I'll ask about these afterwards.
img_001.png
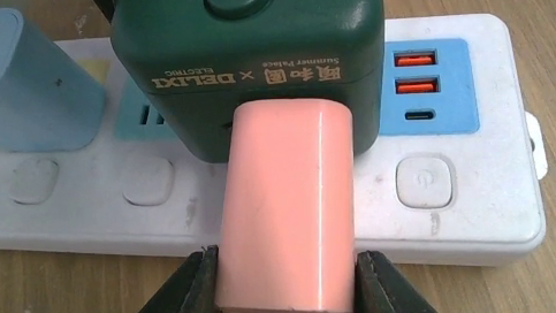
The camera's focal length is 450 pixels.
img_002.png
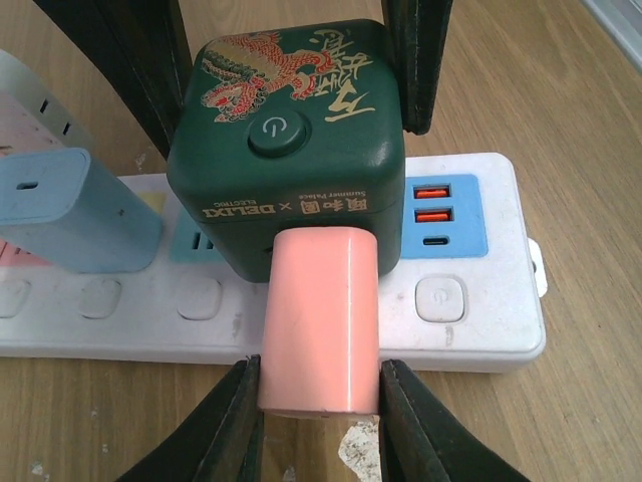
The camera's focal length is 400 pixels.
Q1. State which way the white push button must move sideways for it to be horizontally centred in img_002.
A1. left

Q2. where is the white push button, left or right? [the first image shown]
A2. right

